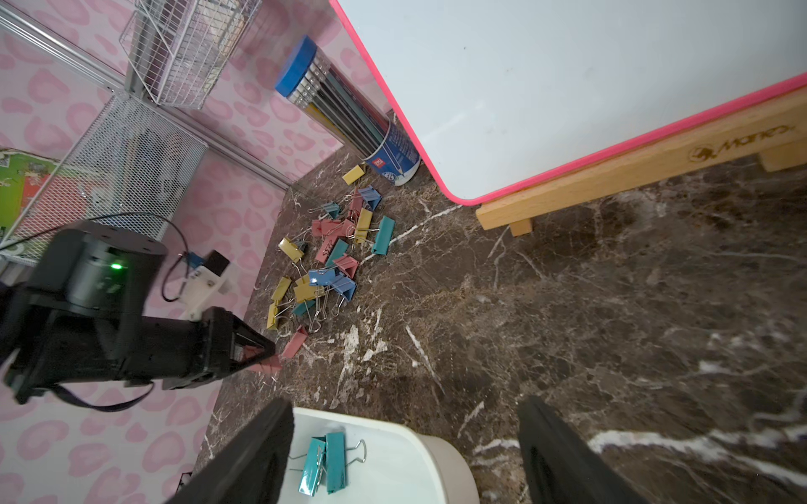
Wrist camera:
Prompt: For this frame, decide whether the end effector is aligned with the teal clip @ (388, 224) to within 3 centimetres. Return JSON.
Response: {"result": false}

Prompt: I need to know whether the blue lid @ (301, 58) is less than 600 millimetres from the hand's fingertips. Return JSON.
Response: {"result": true}

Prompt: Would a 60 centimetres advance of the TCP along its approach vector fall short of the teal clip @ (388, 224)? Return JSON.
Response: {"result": false}

